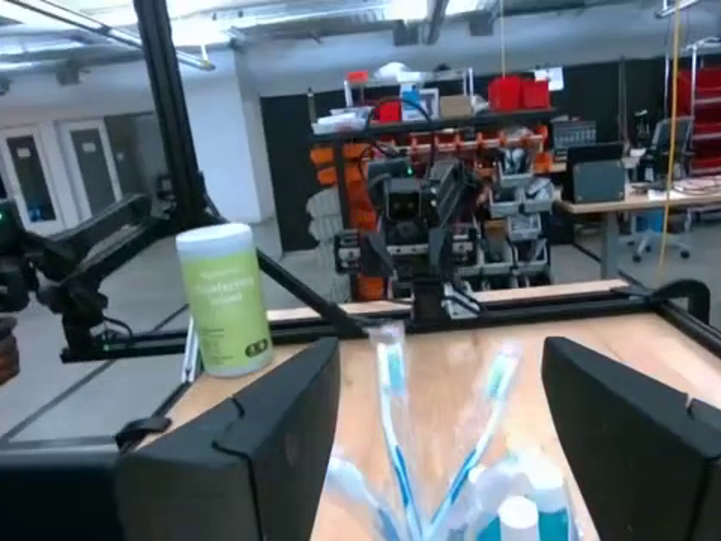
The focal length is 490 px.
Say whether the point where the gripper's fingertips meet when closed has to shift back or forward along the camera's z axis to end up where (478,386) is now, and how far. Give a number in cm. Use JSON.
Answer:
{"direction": "forward", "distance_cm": 49.3}

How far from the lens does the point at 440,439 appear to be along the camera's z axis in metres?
0.51

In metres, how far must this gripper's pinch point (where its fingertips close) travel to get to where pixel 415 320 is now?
0.69

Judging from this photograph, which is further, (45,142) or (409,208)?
(45,142)

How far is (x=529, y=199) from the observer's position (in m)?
2.21

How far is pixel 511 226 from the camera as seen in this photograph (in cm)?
230.3

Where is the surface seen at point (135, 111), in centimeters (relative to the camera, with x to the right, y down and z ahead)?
(-236.4, -167.6, 526.7)

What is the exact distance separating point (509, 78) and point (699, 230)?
3064 mm

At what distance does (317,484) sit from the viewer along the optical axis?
8.8cm

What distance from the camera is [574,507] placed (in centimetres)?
39.4

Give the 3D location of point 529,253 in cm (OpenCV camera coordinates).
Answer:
(84.9, -8.6, 236.6)

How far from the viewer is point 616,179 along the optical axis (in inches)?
85.70

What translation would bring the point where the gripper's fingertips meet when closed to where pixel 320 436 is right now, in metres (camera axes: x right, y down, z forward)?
(-0.025, 0.011, -0.020)

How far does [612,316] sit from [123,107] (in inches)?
221.53

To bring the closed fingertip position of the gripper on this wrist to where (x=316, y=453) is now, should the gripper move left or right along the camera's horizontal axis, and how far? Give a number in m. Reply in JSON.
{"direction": "left", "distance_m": 0.026}

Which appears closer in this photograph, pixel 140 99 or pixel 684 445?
pixel 684 445

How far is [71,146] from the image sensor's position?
5.33 metres

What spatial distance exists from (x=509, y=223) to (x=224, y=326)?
1877 mm

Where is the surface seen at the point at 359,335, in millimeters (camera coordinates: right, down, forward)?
(1, 107, 796)

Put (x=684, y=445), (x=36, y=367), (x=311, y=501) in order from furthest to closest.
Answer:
1. (x=36, y=367)
2. (x=311, y=501)
3. (x=684, y=445)

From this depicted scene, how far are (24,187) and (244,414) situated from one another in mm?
6416

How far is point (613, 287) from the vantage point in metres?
0.81

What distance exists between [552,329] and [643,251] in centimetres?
332.8

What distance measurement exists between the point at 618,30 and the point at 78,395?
5457 millimetres

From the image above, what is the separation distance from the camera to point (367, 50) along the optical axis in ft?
16.28

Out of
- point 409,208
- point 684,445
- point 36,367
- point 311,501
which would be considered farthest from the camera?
point 36,367
